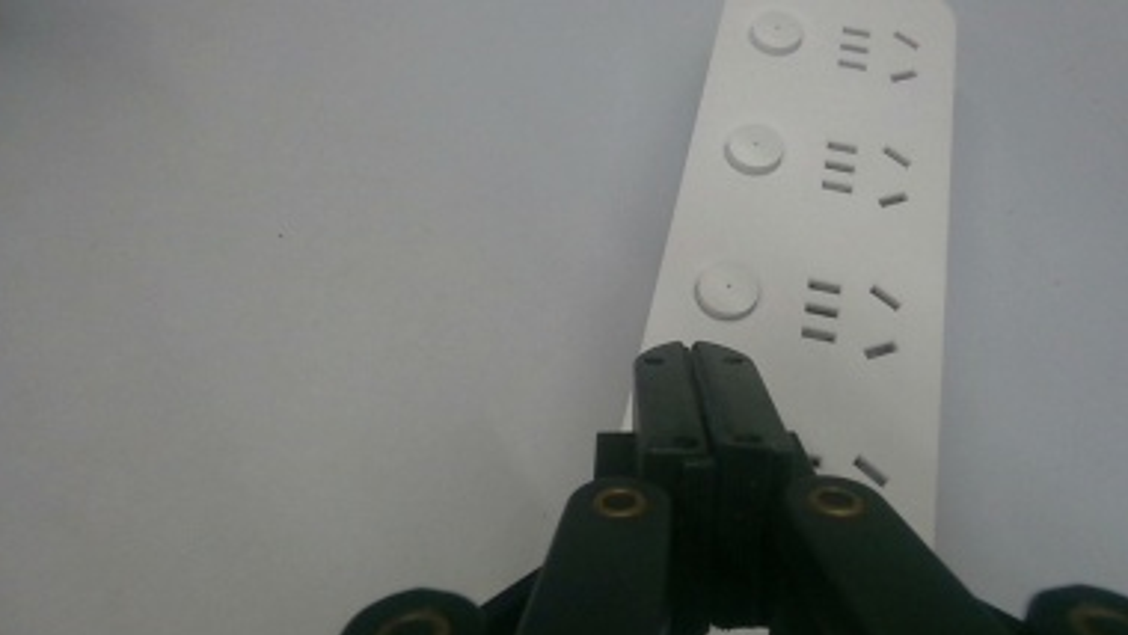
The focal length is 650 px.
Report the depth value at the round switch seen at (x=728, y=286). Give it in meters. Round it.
0.15

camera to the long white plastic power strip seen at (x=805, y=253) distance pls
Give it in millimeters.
152

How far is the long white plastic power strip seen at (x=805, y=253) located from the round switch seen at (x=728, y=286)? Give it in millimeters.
21

